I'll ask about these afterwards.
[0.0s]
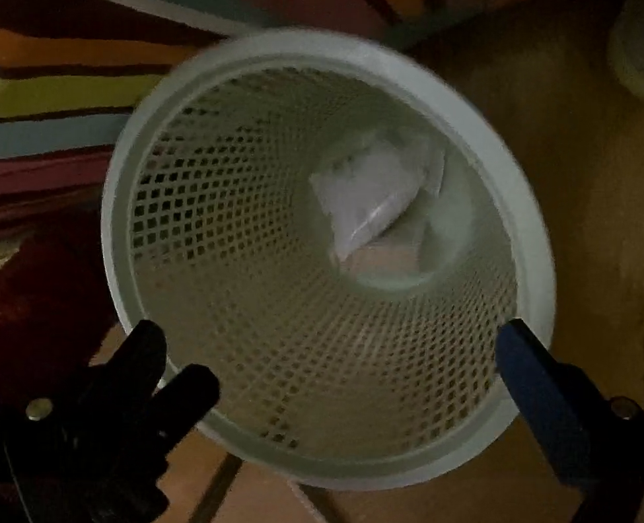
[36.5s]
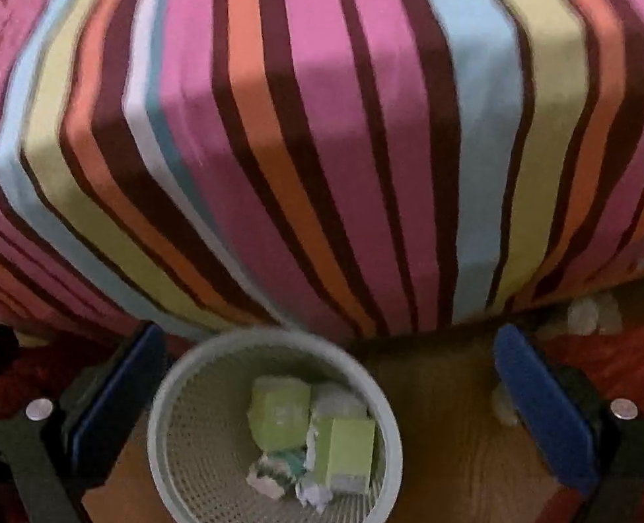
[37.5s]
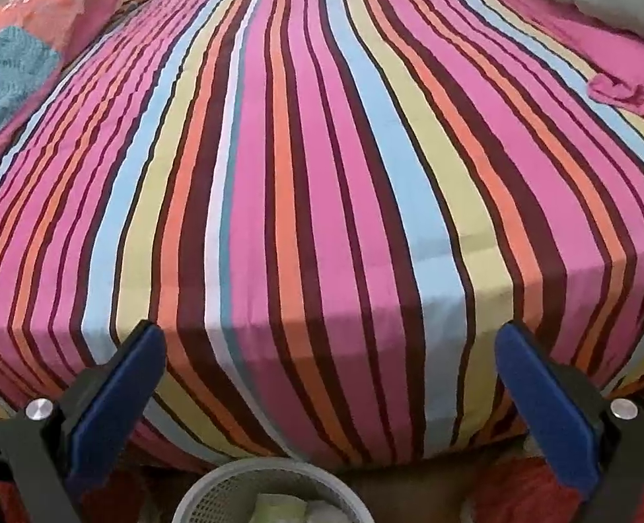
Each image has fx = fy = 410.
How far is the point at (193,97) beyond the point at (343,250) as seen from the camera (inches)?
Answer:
About 7.0 inches
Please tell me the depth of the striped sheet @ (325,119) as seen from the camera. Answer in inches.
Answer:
About 15.7 inches
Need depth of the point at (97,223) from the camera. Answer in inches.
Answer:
About 13.9 inches
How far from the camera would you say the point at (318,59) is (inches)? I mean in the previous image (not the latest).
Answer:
About 6.1 inches
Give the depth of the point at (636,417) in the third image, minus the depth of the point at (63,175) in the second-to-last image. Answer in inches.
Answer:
-5.1 inches
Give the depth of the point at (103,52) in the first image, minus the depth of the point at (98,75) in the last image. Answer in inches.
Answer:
-18.2 inches
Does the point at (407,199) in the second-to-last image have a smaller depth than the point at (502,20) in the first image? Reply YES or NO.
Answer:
YES
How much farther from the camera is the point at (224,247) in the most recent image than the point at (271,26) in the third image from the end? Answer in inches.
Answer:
5.8 inches
